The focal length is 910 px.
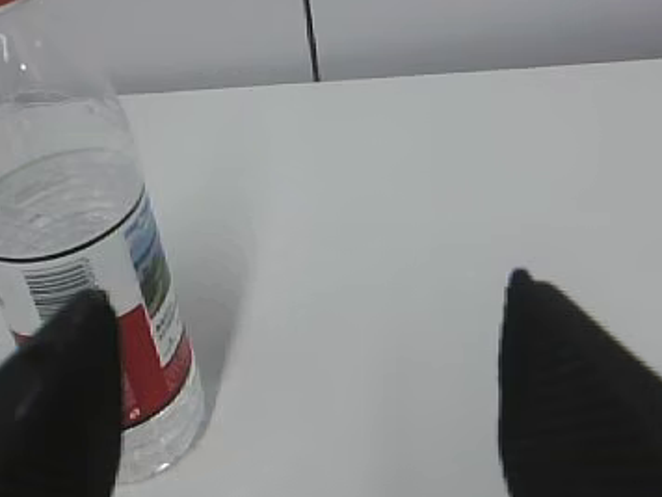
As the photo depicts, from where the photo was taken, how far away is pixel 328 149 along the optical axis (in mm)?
553

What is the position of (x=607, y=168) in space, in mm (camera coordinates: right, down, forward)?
(151, -44, 503)

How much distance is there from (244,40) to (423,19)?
0.411ft

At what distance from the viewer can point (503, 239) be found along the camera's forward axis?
18.51 inches

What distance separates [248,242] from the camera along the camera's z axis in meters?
0.495

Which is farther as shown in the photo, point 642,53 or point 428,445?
point 642,53

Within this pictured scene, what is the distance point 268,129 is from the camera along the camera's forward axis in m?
0.578

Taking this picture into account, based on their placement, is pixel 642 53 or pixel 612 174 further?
pixel 642 53

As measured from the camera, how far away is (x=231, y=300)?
46.3 centimetres

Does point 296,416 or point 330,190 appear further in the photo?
point 330,190

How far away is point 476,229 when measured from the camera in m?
0.478

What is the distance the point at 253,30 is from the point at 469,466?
36.0 cm

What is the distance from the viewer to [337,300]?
45.3 centimetres

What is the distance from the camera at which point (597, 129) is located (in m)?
0.531

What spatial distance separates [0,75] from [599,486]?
9.94 inches

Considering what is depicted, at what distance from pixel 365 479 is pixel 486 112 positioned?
0.882 ft

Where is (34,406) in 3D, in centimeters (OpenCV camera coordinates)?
(-2.9, 1.5, 9.1)

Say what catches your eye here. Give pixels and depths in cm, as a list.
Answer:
- bottle (62, 220): 31.5 cm
